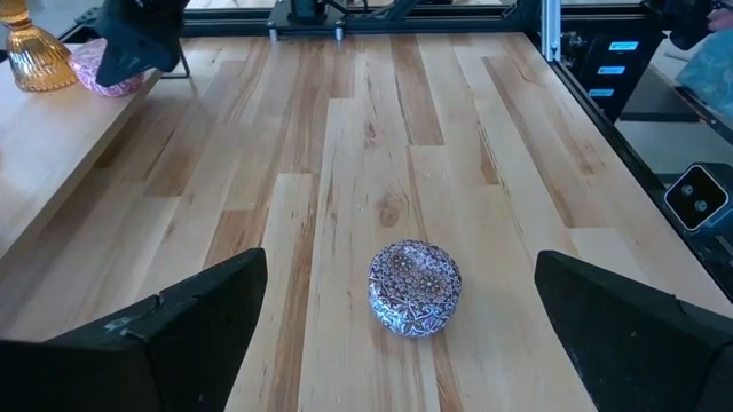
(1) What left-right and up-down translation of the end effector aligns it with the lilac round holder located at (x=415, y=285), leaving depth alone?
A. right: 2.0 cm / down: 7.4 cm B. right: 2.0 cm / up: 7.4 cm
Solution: A.
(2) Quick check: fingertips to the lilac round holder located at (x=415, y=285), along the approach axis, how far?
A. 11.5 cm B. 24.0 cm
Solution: A.
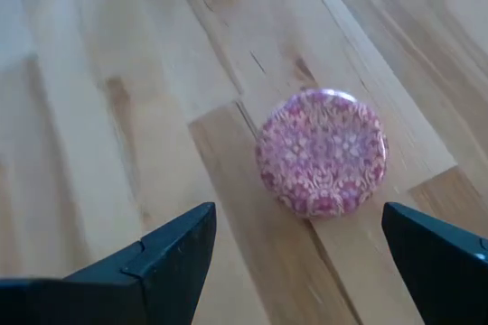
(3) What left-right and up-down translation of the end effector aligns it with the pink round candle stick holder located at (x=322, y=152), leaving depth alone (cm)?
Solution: right: 1.0 cm / up: 1.3 cm
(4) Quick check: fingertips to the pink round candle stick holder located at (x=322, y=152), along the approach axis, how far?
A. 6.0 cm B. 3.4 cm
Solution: B.
